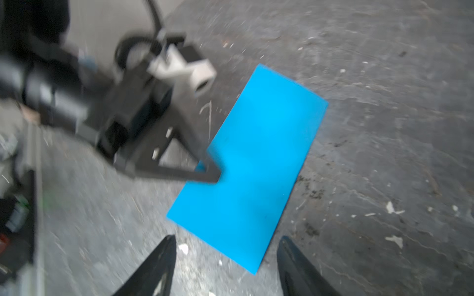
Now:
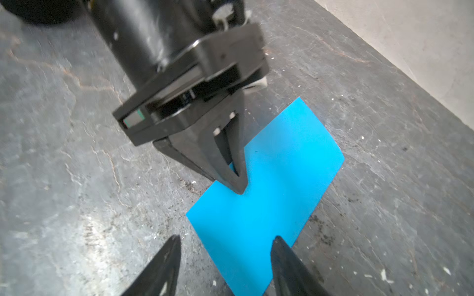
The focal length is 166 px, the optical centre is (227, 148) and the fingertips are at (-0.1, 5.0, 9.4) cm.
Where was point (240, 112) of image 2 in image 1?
[180, 122]
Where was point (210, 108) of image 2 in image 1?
[140, 140]
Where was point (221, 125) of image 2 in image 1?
[159, 145]
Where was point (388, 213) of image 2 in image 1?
[387, 139]
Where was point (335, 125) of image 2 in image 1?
[307, 75]
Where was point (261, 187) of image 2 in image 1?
[237, 170]
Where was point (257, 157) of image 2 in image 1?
[227, 143]
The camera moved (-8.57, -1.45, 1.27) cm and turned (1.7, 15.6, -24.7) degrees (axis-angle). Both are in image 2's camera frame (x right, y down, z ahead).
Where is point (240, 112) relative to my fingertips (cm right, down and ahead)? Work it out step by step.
In image 1: (180, 122)
Lens distortion: small
Corrected for the turn = (180, 122) rotated by (-1.7, -15.6, 24.7) degrees = (144, 95)
Shift in x = 144 − 240 = -96 px
Pixels from centre = 144 − 227 = -83 px
Depth = (focal length × move right − pixels from centre × move ahead) ÷ shift = (166 × (-8.57) − (-83) × 1.27) ÷ (-96) = (-1422.62 − (-105.41)) ÷ (-96) = -1317.21 ÷ (-96) = 13.7 cm
Right of the camera ≈ 1.1 cm
Down from the camera ≈ -2.8 cm
From the fingertips = (right, down, depth) − fingertips = (1.1, -2.8, 13.7) − (-0.1, 5.0, 9.4) = (1.2, -7.8, 4.3) cm
Between the fingers? no
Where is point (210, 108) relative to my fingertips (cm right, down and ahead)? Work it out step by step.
In image 1: (140, 140)
Lens distortion: small
Corrected for the turn = (140, 140) rotated by (-1.7, -15.6, 24.7) degrees = (87, 90)
Shift in x = 87 − 210 = -123 px
Pixels from centre = 87 − 227 = -140 px
Depth = (focal length × move right − pixels from centre × move ahead) ÷ shift = (166 × (-8.57) − (-140) × 1.27) ÷ (-123) = (-1422.62 − (-177.8)) ÷ (-123) = -1244.82 ÷ (-123) = 10.1 cm
Right of the camera = (x − centre x) × depth ÷ focal length = (210 − 227) × 10.1 ÷ 166 = -1.0 cm
Down from the camera = (y − centre y) × depth ÷ focal length = (108 − 148) × 10.1 ÷ 166 = -2.4 cm
From the fingertips = (right, down, depth) − fingertips = (-1.0, -2.4, 10.1) − (-0.1, 5.0, 9.4) = (-0.9, -7.4, 0.7) cm
Between the fingers? no
